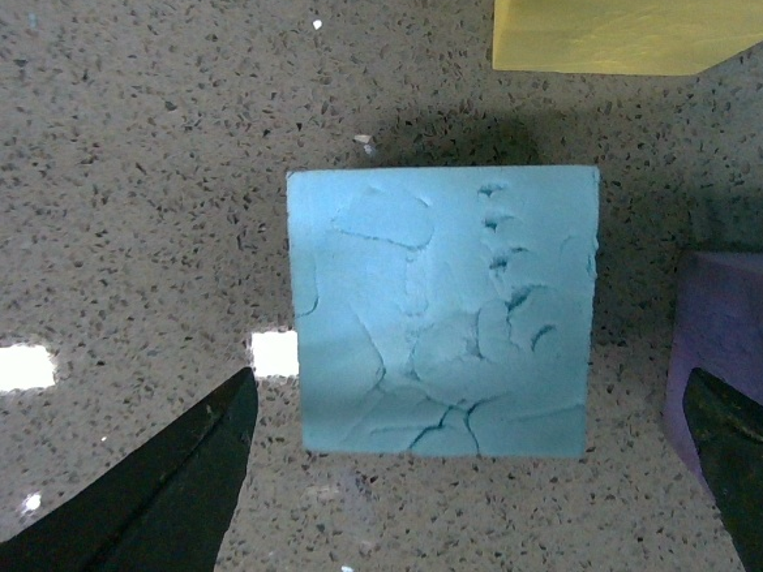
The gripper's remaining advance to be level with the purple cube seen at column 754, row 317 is 0.4 inches.
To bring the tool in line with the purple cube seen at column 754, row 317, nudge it right.
